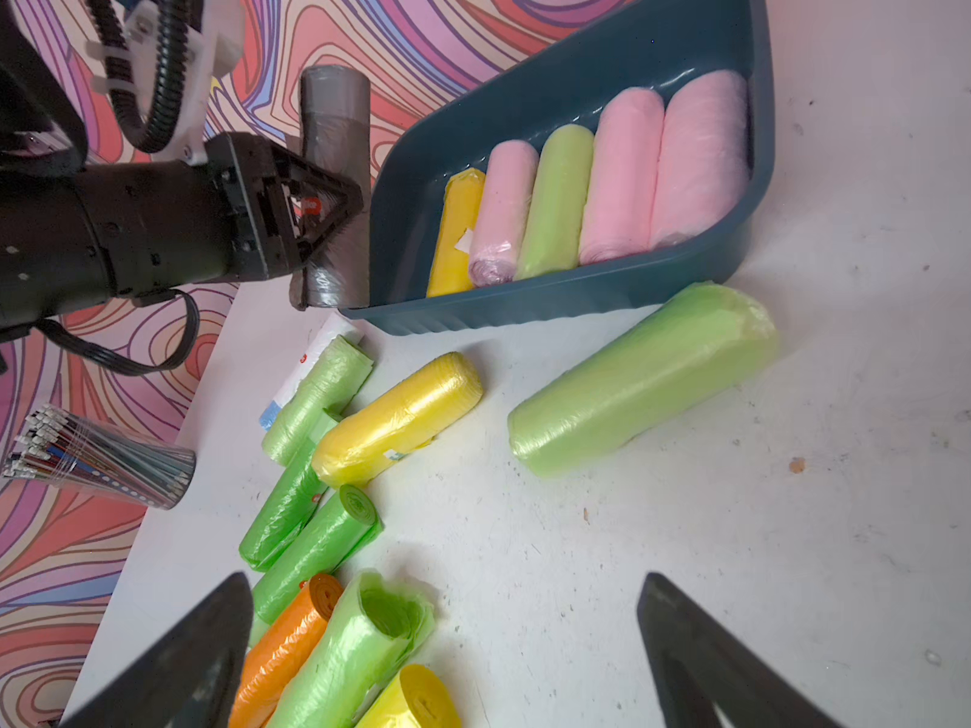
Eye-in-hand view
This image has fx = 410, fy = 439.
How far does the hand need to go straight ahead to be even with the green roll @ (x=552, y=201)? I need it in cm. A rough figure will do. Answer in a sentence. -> Along the gripper's pointing direction, the green roll @ (x=552, y=201) lies ahead of the fingertips by 28 centimeters.
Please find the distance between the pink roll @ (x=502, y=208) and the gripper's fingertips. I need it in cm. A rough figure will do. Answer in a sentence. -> From the fingertips, the distance to the pink roll @ (x=502, y=208) comes to 32 centimeters.
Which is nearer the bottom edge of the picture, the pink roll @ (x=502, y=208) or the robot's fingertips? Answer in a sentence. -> The robot's fingertips are nearer the bottom of the picture than the pink roll @ (x=502, y=208).
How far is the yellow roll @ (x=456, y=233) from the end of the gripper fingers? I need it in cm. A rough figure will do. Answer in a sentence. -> The yellow roll @ (x=456, y=233) lies roughly 34 centimeters from the fingertips.
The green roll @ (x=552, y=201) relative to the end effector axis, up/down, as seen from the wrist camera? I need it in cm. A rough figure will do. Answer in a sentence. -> The vertical component of the green roll @ (x=552, y=201)'s offset from the gripper axis, in the wrist image, is 5 centimeters up.
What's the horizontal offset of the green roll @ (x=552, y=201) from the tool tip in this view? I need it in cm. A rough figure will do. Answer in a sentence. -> The arm's lateral step to align the jaws with the green roll @ (x=552, y=201) is 8 centimeters right.
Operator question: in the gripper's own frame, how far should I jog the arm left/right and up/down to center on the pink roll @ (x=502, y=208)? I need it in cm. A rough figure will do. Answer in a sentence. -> The sideways and vertical offset from the gripper's axis to the pink roll @ (x=502, y=208) is 5 centimeters right and 4 centimeters up.
